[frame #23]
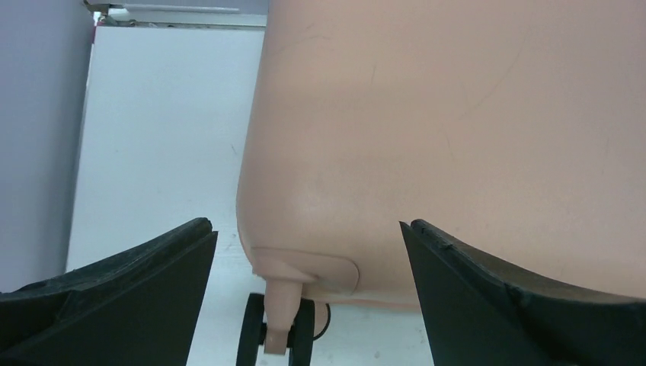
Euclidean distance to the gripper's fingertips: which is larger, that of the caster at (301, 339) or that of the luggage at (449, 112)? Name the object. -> luggage
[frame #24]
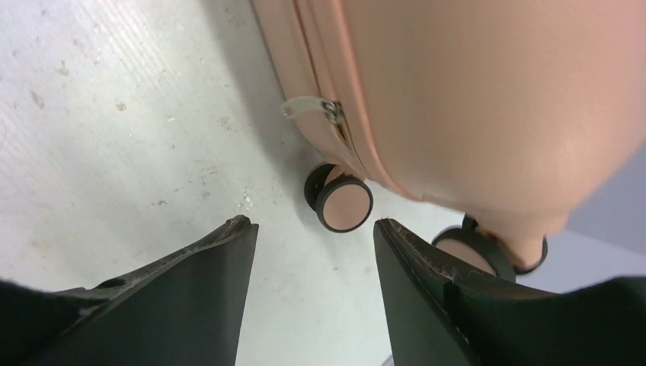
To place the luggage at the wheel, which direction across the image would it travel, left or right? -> left
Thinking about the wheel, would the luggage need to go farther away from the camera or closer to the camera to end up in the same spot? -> farther
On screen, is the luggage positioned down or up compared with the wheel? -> up
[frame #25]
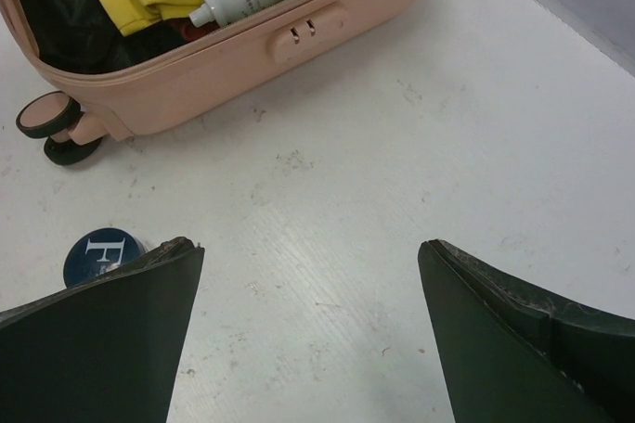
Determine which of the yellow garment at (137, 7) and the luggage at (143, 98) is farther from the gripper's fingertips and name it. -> yellow garment
